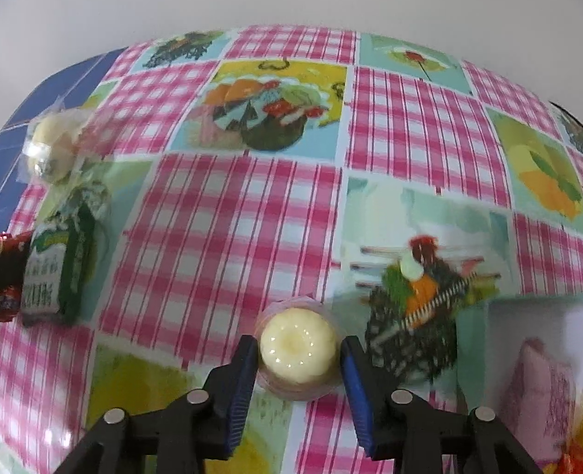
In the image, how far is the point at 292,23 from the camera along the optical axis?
10.31 inches

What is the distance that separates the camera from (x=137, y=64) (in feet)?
0.829

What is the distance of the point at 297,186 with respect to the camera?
6.43 inches

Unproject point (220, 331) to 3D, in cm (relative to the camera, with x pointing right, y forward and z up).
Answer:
(-3.5, 12.9, -4.5)

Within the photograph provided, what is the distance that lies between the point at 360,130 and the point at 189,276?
142 mm

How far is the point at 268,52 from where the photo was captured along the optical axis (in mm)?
230

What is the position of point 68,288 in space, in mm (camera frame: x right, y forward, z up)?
(-128, 124, -25)

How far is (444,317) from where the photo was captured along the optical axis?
0.129 meters

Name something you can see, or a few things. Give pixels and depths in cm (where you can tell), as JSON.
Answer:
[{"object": "biscuit pack", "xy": [59, 271], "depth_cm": 12.0}, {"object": "tablecloth", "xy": [207, 229], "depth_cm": 15.4}, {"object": "jelly cup", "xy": [298, 352], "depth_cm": 8.9}, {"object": "bun", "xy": [52, 148]}, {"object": "pink pack", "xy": [541, 391]}, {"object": "white box", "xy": [568, 327]}]

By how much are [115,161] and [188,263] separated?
114 mm

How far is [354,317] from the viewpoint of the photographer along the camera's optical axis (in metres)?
0.131

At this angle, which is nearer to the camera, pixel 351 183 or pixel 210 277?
pixel 210 277

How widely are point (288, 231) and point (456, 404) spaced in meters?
0.128

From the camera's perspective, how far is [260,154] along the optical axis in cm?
17.4

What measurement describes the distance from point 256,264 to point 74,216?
120mm

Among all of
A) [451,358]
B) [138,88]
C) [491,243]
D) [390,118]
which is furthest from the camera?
[138,88]

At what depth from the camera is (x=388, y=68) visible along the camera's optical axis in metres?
0.217

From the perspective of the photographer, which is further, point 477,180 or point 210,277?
point 477,180
